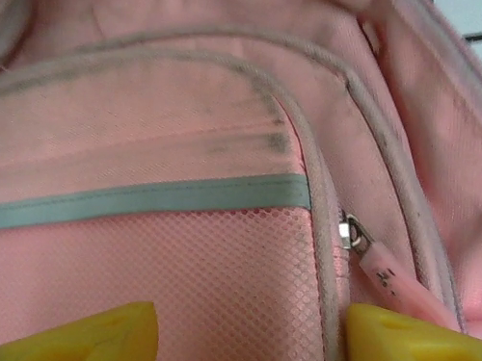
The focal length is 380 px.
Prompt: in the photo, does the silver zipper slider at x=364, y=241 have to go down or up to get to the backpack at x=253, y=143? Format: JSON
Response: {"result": "up"}

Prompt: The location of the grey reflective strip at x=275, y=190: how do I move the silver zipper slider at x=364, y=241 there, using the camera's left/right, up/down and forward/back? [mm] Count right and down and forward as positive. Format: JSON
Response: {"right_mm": -26, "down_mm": -15, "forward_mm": -6}

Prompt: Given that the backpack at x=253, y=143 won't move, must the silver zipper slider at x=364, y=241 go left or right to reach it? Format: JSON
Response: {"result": "left"}

